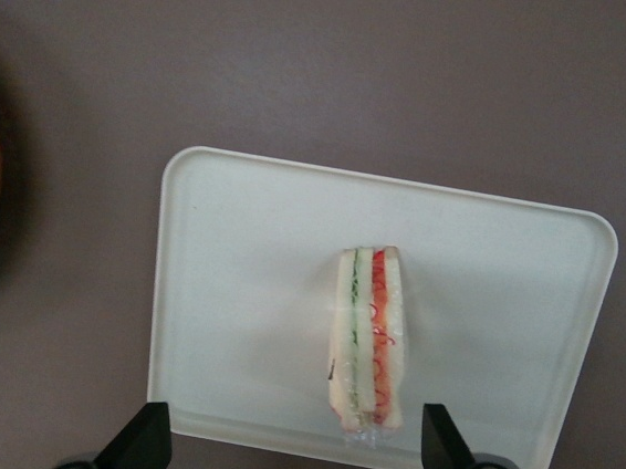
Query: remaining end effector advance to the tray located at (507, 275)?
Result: 20.4 centimeters
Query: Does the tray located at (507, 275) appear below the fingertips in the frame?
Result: no
